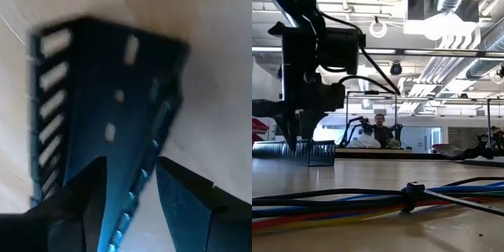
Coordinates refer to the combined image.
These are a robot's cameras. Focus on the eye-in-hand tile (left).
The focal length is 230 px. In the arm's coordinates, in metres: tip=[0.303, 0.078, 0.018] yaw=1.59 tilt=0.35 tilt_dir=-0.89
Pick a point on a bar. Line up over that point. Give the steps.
Bar: pixel (143, 164)
Spot straight below the gripper: (142, 140)
Offset right in the image ≈ 0.002 m
Offset up in the image ≈ -0.016 m
Image right, in the arm's axes = (cos(yaw), sin(yaw)) = (cos(1.59), sin(1.59)) = (-0.019, 1.000)
Image up, in the arm's axes = (-sin(yaw), cos(yaw)) = (-1.000, -0.019)
Move = offset right × image right + offset up × image up = 0.002 × (-0.019, 1.000) + (-0.016) × (-1.000, -0.019) = (0.016, 0.002) m
Target = tip + move = (0.303, 0.078) + (0.016, 0.002) = (0.319, 0.080) m
Distance to move = √(0.016² + 0.002²) = 0.016 m
Lined up before moving (within 0.02 m)? 0.016 < 0.02, so yes
